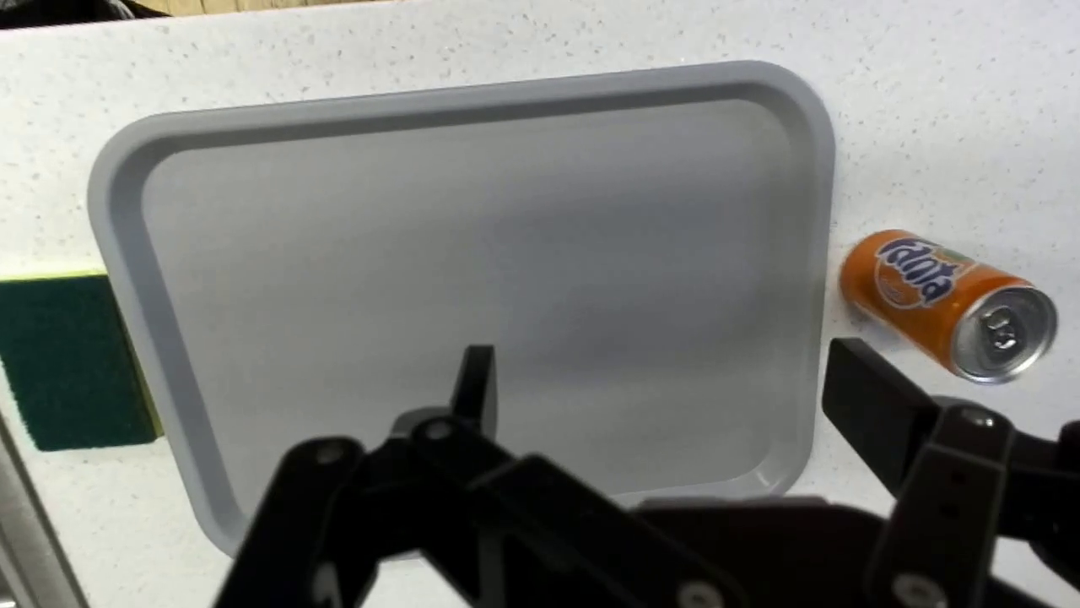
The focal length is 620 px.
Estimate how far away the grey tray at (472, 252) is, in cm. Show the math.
True size: about 41.4 cm
Edge pixels: (131, 340), (826, 277)
Size in the image = sqrt((826 - 131)^2 + (340 - 277)^2) = 698 px
Distance from the camera = focal length * true size / size in the image = 620 * 41.4 / 698 = 36.8 cm
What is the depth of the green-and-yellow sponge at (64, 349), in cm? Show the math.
True size: about 10.8 cm
Edge pixels: (39, 280), (99, 447)
Size in the image = sqrt((99 - 39)^2 + (447 - 280)^2) = 177 px
Distance from the camera = focal length * true size / size in the image = 620 * 10.8 / 177 = 37.8 cm
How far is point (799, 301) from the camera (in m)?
0.39
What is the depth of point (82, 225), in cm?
34.9
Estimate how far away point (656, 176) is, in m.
0.36
